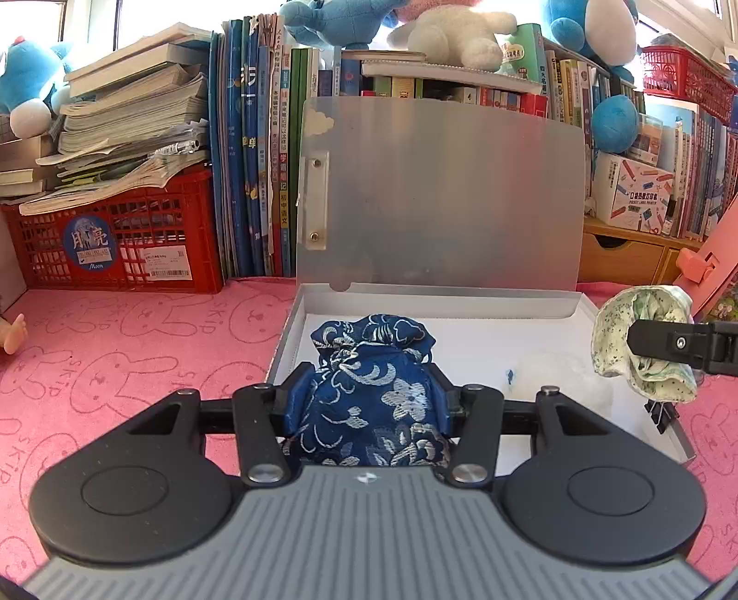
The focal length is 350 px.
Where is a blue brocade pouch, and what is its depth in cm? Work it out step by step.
Location: (369, 392)
Opposite edges: (289, 390), (443, 390)
Span in pixels = 443 - 289 = 154 px
Actual span ≈ 5.3 cm
Depth = focal length × actual span / span in pixels = 350 × 5.3 / 154 = 12.0 cm
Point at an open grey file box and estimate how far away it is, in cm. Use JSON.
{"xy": [530, 300], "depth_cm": 32.3}
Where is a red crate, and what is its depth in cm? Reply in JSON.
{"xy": [110, 244], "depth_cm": 33.0}
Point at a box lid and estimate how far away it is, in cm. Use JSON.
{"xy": [438, 194], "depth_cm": 33.9}
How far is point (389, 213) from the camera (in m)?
0.34
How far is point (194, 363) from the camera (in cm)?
26.0
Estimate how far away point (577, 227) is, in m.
0.33
